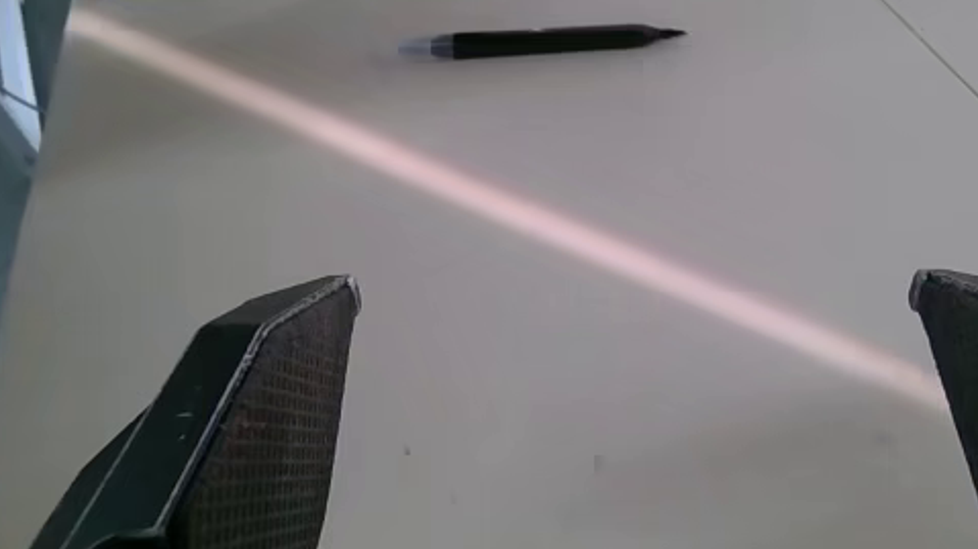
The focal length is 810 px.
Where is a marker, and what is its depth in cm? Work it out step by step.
Location: (603, 35)
Edges: (401, 49), (684, 33)
Span in pixels = sqrt((684 - 401)^2 + (49 - 33)^2) = 283 px
Physical span: about 13.1 cm
Distance from the camera = focal length * physical span / span in pixels = 810 * 13.1 / 283 = 37.5 cm
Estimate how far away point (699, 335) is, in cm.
26.6
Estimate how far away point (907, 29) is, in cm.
37.1
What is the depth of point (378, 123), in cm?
34.3
